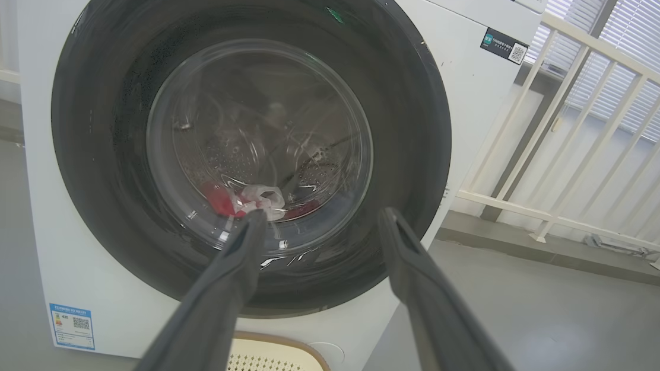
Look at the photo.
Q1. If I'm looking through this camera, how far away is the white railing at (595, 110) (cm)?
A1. 144.5

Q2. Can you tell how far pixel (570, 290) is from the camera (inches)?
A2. 54.2

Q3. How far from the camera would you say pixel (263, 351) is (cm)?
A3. 51.2

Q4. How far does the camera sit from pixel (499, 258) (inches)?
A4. 58.8

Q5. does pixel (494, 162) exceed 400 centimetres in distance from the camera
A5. no

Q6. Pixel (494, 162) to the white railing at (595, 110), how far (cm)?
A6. 52.9

